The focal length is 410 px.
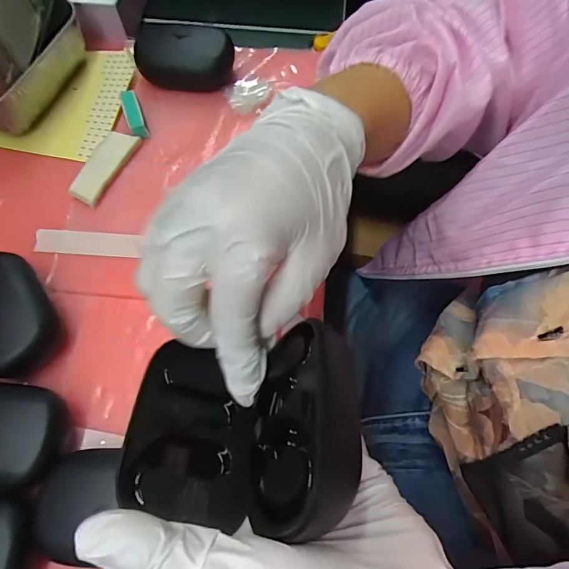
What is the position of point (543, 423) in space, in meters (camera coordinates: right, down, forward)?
(0.104, 0.056, 0.165)

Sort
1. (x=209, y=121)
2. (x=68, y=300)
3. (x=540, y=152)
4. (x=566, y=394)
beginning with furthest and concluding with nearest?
(x=209, y=121)
(x=68, y=300)
(x=540, y=152)
(x=566, y=394)

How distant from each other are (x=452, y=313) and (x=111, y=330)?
0.24m

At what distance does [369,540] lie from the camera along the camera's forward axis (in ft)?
0.49

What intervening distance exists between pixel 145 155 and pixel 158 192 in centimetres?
4.1

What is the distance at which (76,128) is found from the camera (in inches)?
13.92

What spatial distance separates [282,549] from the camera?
139 mm

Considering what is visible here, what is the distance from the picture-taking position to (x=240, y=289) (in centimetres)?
16.4

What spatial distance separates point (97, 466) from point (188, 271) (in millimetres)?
139

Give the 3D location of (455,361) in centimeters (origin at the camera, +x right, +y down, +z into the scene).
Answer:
(10.6, 4.8, 25.3)

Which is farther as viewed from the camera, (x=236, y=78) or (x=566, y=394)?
(x=236, y=78)

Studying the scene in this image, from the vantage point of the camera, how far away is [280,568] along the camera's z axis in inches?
5.24

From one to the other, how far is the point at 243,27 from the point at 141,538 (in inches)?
17.45

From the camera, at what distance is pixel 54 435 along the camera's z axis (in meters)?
0.25

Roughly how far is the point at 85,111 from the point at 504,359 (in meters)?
0.37

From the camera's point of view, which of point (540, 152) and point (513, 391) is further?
point (540, 152)

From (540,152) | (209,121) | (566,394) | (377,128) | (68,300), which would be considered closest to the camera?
(566,394)

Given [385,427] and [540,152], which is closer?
[540,152]

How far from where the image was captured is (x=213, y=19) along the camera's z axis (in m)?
0.41

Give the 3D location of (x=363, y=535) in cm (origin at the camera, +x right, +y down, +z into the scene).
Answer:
(2.9, 9.3, 15.2)

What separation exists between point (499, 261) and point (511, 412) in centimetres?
8.9

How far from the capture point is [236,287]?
16.4 cm

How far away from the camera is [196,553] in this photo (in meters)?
0.14
